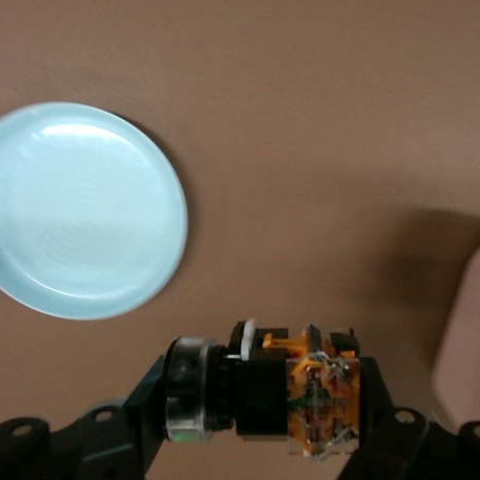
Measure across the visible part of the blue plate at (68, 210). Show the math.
Actual size ≈ 18.5 cm
Edges: (25, 304), (118, 117)
Size in pixels = √((118 − 25)² + (304 − 117)²) = 209 px
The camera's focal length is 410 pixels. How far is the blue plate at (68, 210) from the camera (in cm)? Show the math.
Depth = focal length × actual size ÷ size in pixels = 410 × 18.5 ÷ 209 = 36.3 cm
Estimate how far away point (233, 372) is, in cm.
13.3
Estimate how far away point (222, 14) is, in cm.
33.4
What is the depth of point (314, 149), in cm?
36.5
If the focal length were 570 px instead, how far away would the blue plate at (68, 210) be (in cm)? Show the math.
Depth = focal length × actual size ÷ size in pixels = 570 × 18.5 ÷ 209 = 50.5 cm
